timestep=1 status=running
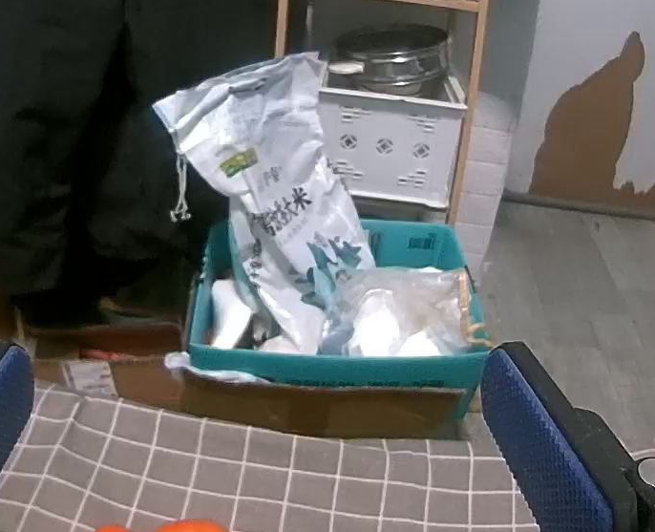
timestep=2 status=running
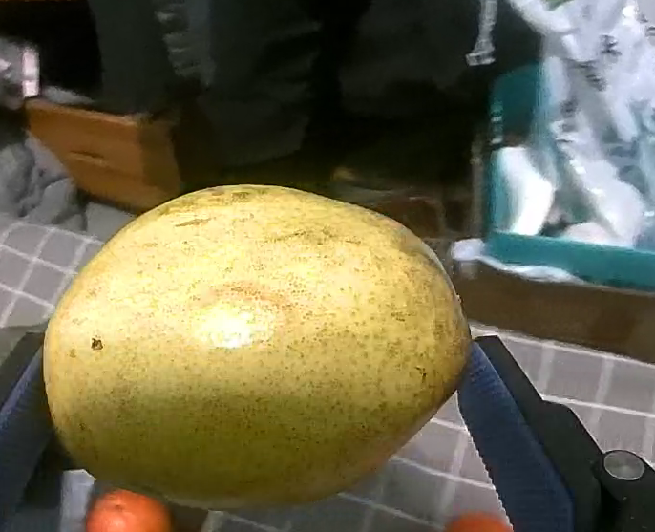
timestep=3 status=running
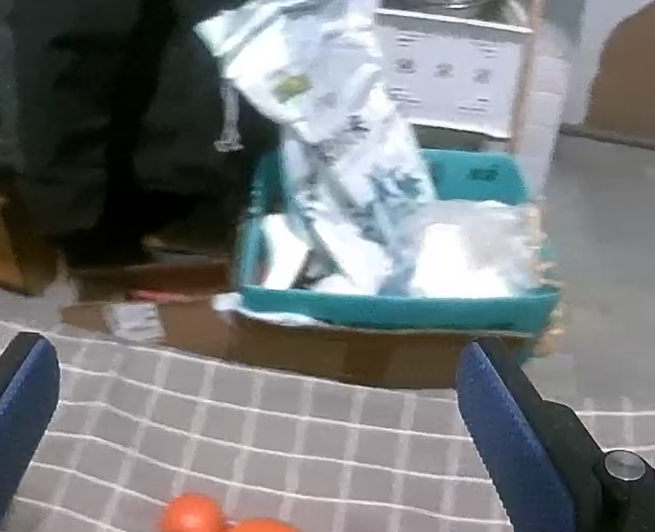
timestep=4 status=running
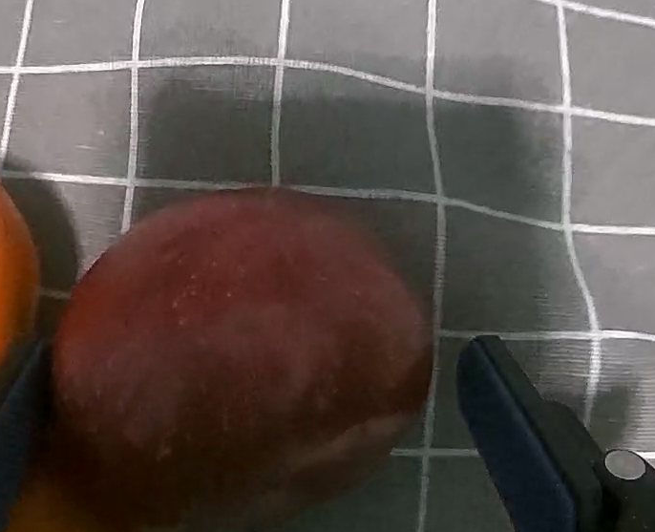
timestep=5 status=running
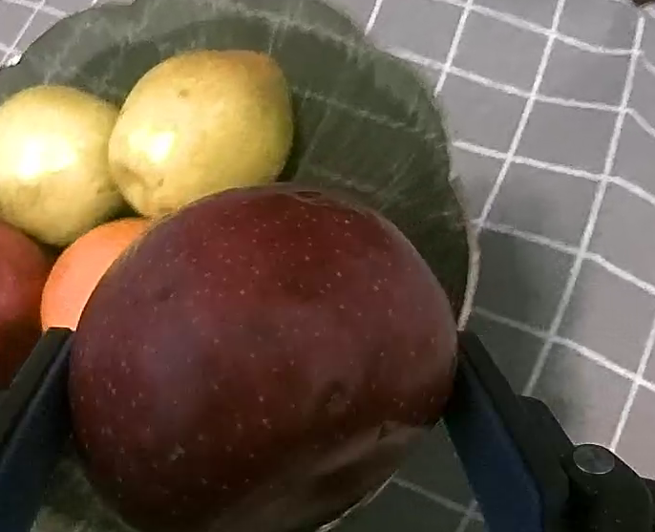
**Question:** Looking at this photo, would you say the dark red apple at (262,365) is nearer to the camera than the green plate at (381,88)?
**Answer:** yes

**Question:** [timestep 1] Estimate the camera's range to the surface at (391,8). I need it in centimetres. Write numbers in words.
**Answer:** one hundred one centimetres

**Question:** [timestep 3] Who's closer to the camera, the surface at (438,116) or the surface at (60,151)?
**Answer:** the surface at (60,151)

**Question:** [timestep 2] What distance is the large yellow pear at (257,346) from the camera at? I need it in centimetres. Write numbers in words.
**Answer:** nine centimetres

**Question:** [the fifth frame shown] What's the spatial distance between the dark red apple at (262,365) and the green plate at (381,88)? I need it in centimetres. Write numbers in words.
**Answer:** fifteen centimetres

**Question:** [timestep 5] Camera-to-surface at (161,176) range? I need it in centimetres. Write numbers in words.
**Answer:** twenty centimetres

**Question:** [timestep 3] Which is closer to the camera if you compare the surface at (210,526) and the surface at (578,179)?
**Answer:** the surface at (210,526)

